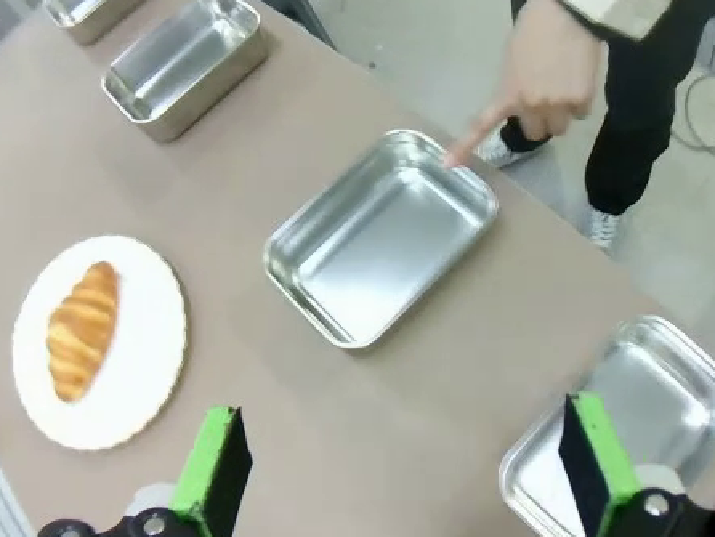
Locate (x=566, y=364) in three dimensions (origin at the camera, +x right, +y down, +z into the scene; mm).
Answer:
(176, 82, 462)

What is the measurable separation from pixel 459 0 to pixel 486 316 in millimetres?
1587

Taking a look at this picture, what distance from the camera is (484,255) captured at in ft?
1.675

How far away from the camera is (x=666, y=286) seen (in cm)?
132.2

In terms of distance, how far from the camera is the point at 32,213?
63.9 cm

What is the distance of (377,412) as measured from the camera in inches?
18.99

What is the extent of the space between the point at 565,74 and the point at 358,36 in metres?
1.504

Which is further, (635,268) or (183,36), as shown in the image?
(635,268)

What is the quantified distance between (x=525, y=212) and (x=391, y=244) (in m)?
0.127

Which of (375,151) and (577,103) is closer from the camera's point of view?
(577,103)

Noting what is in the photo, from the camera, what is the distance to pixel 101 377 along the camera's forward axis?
53.6 cm

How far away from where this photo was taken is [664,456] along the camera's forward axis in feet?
1.371

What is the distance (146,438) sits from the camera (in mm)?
514

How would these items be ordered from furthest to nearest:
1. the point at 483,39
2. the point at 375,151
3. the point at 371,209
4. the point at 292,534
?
the point at 483,39, the point at 371,209, the point at 375,151, the point at 292,534

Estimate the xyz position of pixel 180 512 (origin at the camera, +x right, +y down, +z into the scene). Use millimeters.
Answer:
(-35, 48, 103)

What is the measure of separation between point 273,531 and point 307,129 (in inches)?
15.67

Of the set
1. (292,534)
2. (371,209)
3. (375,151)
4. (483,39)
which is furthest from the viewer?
(483,39)

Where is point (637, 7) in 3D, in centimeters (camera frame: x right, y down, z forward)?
(21.4, -20.0, 37.6)

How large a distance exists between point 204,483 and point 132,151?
1.972ft

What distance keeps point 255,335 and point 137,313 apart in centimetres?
13.0

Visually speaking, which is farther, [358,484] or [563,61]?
[358,484]

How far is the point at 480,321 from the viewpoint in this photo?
492mm

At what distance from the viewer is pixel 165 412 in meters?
0.519
